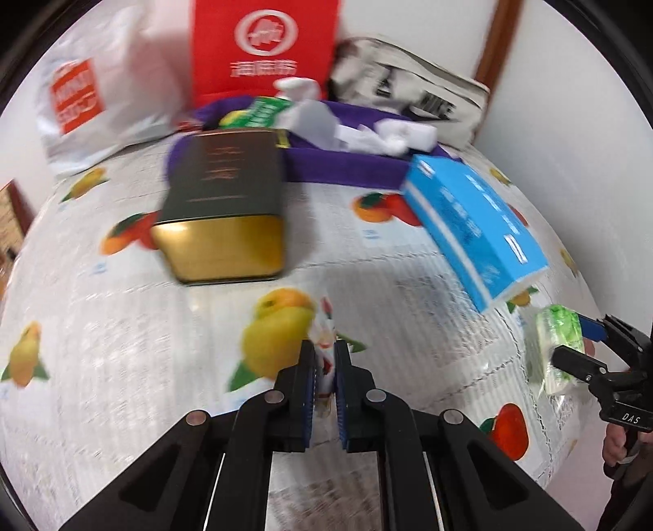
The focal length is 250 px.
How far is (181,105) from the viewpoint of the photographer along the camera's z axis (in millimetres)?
278

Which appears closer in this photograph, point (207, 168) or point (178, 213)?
point (178, 213)

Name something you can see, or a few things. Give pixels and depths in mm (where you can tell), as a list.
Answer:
- purple cloth (343, 168): 235 mm
- thin fruit-print sachet (327, 323)
- blue pack (469, 229): 178 mm

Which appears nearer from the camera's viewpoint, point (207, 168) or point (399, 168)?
point (207, 168)

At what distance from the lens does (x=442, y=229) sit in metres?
0.21

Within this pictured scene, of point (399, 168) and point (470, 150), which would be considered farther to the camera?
point (470, 150)

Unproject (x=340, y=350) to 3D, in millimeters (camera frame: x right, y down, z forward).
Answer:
(8, 29, 107)

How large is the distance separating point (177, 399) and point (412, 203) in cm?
26.7

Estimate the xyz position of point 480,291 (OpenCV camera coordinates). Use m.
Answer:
(0.132, 0.007, 0.178)

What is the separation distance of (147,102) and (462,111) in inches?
21.69

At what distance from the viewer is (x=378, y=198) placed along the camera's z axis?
25.0cm

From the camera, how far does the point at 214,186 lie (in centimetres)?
12.8

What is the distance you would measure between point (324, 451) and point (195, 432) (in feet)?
0.28

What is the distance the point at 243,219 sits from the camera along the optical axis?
0.12 m

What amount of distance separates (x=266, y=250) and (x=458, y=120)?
491 millimetres

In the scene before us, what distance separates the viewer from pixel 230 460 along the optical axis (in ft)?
0.15

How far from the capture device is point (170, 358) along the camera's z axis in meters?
0.13

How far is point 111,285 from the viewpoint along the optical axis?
0.477 ft
